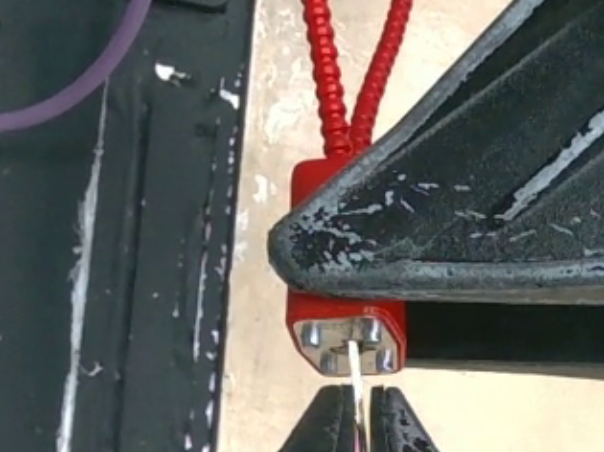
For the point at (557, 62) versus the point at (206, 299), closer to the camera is the point at (557, 62).
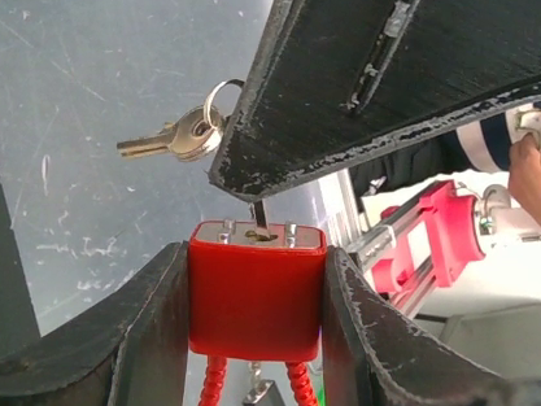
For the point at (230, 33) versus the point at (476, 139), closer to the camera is the point at (230, 33).
